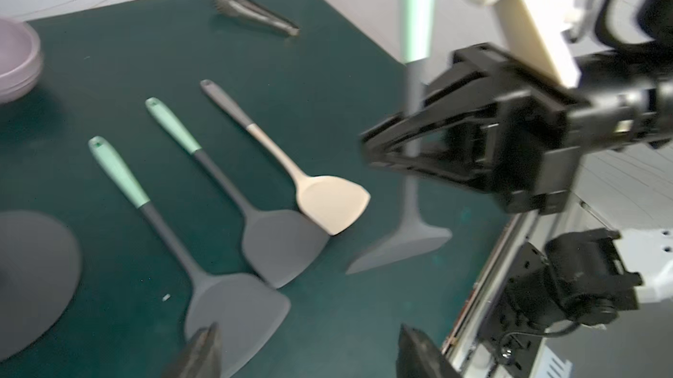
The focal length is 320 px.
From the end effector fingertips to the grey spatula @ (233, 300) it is 26.8 cm.
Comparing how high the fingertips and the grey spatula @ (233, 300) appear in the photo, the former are lower.
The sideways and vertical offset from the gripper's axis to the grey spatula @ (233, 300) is 7.9 cm left and 18.2 cm down.
